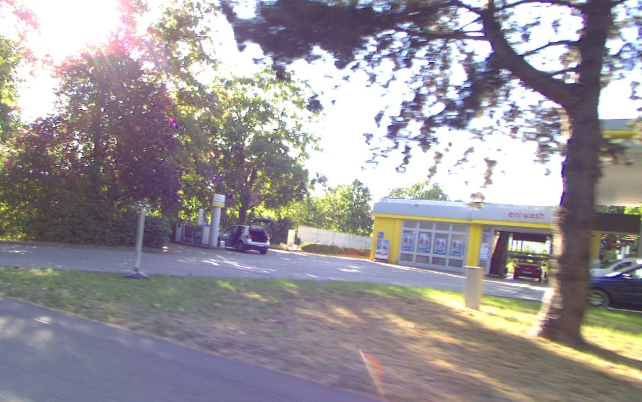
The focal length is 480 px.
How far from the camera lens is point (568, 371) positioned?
6.70 metres

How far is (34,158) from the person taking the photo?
17.3m

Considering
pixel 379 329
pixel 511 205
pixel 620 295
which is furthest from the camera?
pixel 511 205

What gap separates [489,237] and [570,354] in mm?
23858

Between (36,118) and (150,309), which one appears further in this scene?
(36,118)

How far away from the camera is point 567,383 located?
5.95 m

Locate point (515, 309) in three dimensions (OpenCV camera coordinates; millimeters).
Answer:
(4282, 2348, 11119)

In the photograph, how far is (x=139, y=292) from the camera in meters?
8.66

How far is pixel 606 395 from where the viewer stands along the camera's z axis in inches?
222

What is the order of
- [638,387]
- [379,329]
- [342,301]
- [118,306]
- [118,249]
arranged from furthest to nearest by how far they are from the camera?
1. [118,249]
2. [342,301]
3. [379,329]
4. [118,306]
5. [638,387]

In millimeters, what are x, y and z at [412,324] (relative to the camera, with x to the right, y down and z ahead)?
(1602, 2106, 8608)

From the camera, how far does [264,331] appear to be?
6.69 meters

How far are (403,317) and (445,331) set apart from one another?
0.95 metres

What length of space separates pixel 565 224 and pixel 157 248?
51.7 feet

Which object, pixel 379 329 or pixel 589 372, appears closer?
pixel 589 372

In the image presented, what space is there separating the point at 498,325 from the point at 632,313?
19.2ft

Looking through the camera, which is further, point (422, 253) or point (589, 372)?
point (422, 253)

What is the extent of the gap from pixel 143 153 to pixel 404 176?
1300 centimetres

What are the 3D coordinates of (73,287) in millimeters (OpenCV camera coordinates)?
(-4562, 1521, 8370)

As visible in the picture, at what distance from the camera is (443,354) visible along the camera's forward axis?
6701 millimetres

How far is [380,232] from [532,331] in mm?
24754

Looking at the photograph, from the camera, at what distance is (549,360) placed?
7144 mm

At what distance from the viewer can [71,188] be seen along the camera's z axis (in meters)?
18.2
